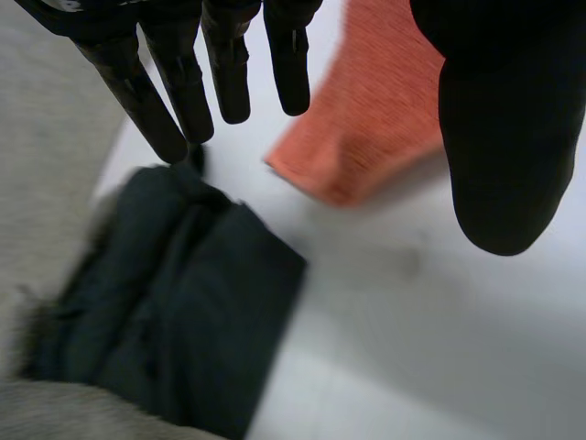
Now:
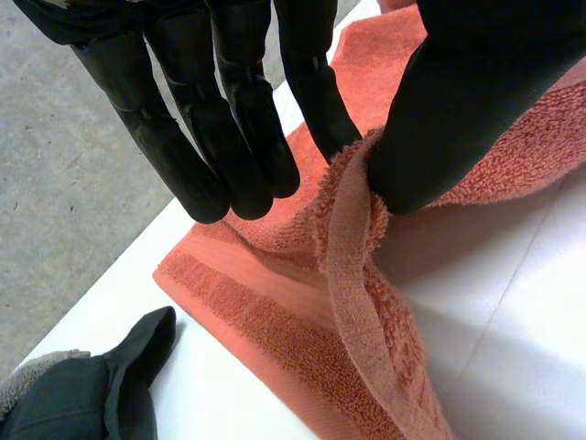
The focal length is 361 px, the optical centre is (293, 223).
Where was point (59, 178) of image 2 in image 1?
[0, 103]
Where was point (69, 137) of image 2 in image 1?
out of view
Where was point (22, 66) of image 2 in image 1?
out of view
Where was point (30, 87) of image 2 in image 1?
out of view
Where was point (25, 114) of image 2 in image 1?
out of view
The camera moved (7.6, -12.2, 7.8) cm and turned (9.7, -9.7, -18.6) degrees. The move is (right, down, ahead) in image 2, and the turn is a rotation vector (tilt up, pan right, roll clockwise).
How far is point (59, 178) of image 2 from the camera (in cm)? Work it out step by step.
Same point in image 1: (0, 103)
Lens distortion: small
Corrected for the turn = (0, 103) rotated by (-9.7, 9.7, 18.6) degrees = (136, 111)
Shift in x = 136 - 59 = 77 px
Pixels from centre = 136 - 293 = -157 px
Depth = (focal length · move right - pixels from centre · move ahead) / shift = (361 · 7.6 - (-157) · 7.8) / 77 = (2743.6 - (-1224.6)) / 77 = 3968.2 / 77 = 51.5 cm
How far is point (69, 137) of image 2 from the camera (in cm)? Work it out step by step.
Same point in image 1: out of view, so can't triangulate
Depth by eye ≈ 51.5 cm
